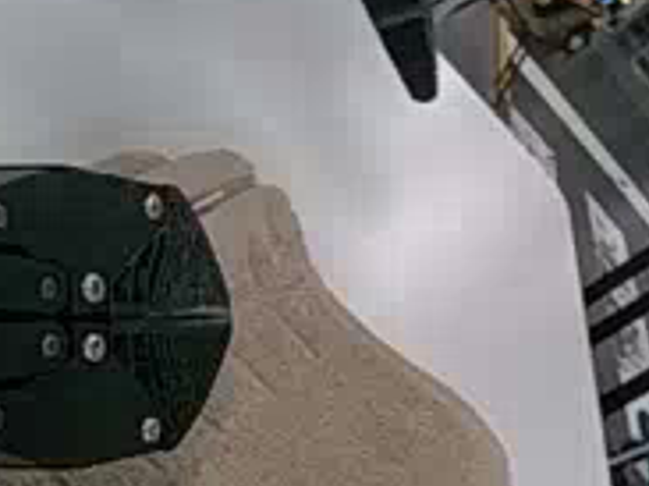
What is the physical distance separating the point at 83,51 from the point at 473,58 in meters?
4.17

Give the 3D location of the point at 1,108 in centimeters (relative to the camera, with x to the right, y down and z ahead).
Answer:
(-11.8, -4.9, 32.5)

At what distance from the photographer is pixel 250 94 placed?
0.46 m

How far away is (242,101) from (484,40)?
4625 millimetres

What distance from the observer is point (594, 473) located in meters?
0.47

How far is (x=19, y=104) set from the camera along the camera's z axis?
0.33 metres

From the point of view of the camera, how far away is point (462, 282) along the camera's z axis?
0.50 m

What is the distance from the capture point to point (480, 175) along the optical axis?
63.4 cm

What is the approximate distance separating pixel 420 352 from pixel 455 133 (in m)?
0.29

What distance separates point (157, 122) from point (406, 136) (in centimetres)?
23.4

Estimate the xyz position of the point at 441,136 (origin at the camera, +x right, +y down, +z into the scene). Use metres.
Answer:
(0.096, -0.086, 0.626)

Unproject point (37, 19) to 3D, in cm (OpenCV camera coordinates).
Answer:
(-12.0, -9.5, 37.4)

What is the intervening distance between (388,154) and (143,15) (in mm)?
179

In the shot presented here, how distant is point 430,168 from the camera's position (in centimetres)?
57.2

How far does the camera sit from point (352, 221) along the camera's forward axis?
17.81 inches

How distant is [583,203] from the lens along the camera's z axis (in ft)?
14.27

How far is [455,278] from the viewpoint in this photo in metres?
0.50
